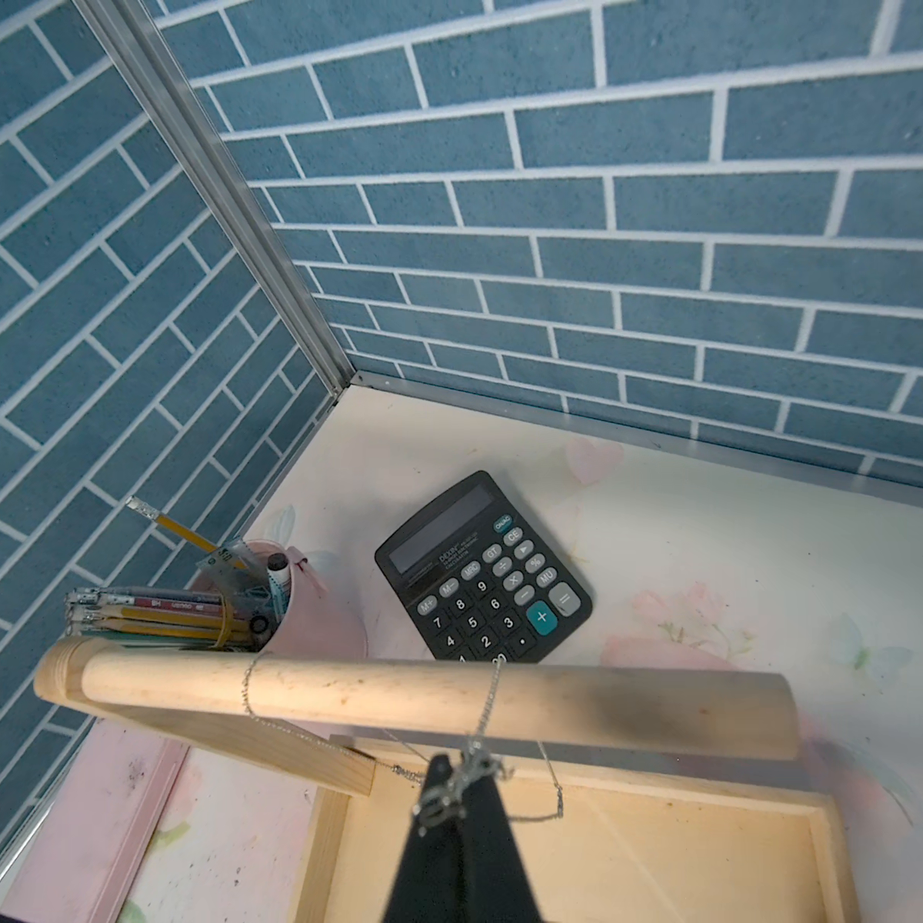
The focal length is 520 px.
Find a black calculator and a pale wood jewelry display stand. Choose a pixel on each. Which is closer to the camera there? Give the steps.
Black calculator: at (493, 598), depth: about 40.2 cm
Pale wood jewelry display stand: at (662, 848), depth: about 30.6 cm
Compare the depths: 30.6 < 40.2
Closer to the camera: pale wood jewelry display stand
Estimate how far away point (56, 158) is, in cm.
39.8
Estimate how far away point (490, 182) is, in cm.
36.9
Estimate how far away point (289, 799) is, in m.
0.389
